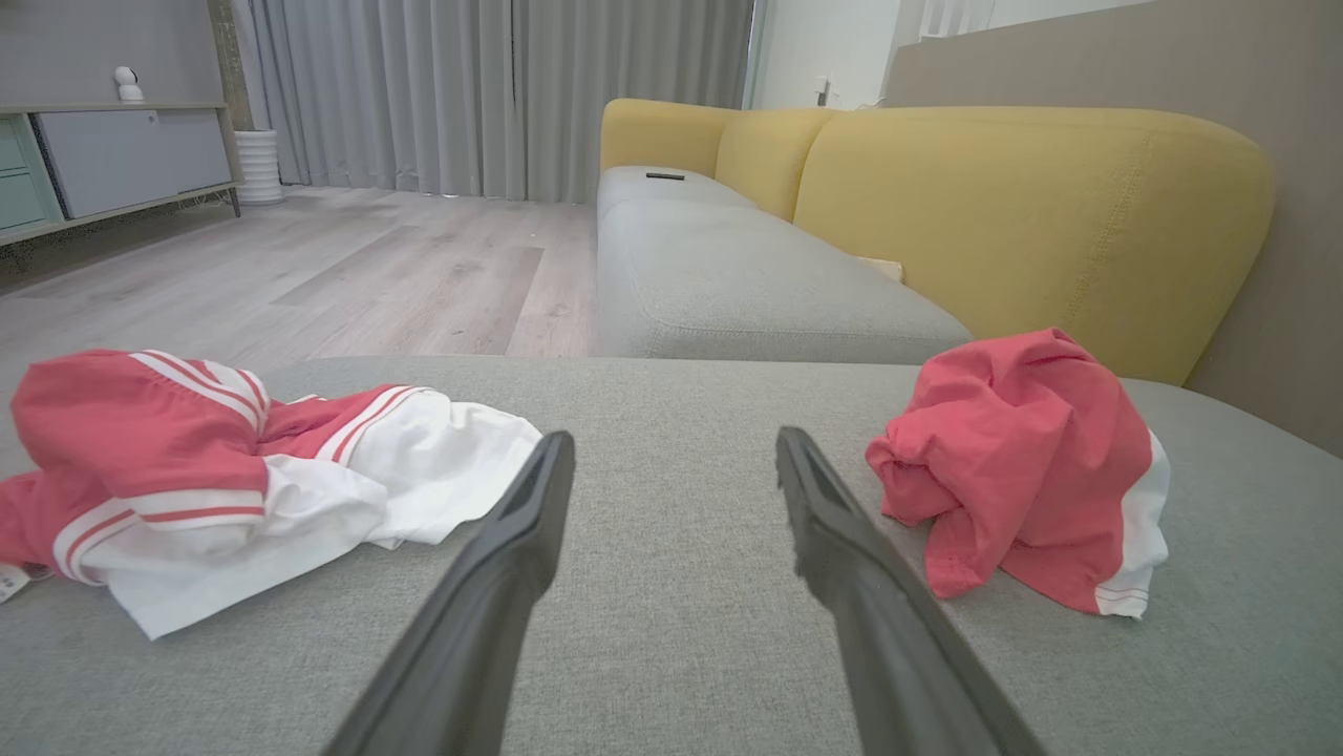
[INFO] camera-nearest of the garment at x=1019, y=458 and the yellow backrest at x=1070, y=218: The garment
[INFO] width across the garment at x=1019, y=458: 6.3 inches
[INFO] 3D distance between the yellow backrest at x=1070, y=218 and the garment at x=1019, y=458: 26.6 inches
